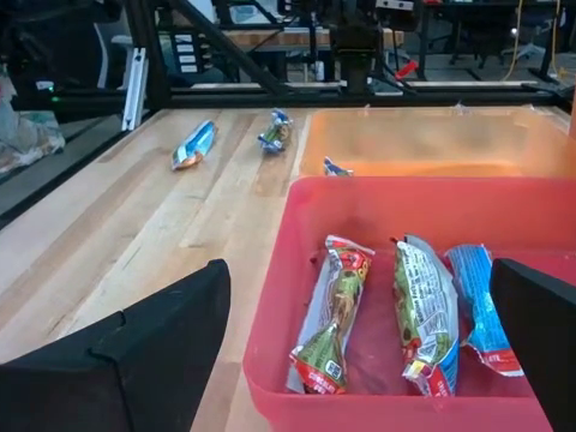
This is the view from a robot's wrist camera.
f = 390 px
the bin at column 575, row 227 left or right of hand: Right
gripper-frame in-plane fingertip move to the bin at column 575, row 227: Right by 0.18 metres, then down by 0.06 metres
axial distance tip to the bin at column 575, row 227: 0.19 metres
